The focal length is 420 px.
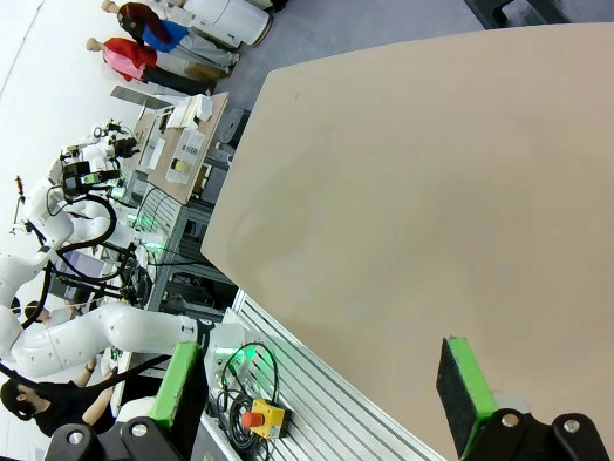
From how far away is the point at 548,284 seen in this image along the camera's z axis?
42.2 cm

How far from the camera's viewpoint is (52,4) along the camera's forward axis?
12.920 ft

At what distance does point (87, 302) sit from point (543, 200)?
10.258 feet

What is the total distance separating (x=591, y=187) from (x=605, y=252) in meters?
0.080

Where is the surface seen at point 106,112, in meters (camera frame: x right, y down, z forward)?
(-2.494, -1.472, 4.725)

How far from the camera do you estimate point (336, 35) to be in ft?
9.309

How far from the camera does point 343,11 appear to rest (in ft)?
9.409

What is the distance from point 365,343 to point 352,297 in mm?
84

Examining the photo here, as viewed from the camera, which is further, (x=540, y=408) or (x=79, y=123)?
(x=79, y=123)

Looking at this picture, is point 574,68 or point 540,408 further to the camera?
point 574,68

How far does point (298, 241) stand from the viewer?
0.847 meters

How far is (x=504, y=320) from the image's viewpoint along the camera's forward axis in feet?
1.495

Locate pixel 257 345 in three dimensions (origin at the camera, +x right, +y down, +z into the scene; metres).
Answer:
(-0.133, 0.307, 1.102)

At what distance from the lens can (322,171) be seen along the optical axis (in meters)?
0.854

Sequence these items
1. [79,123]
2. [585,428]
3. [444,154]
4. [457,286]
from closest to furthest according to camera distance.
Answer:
[585,428], [457,286], [444,154], [79,123]

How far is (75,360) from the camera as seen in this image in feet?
2.934

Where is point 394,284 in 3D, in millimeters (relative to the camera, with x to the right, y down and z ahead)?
(129, 79, 613)

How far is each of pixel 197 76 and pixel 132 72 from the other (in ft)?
2.731

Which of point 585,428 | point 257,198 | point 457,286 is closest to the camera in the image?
point 585,428

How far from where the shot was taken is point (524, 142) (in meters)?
0.496

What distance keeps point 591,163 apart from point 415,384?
35.7cm

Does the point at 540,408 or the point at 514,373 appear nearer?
the point at 540,408

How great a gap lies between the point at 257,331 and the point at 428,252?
0.679 m
